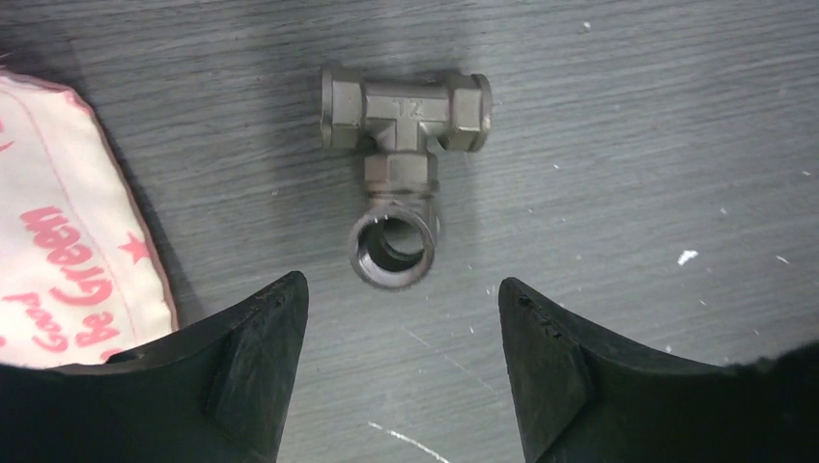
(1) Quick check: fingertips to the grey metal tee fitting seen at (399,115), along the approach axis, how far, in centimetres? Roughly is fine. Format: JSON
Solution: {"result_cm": 3}
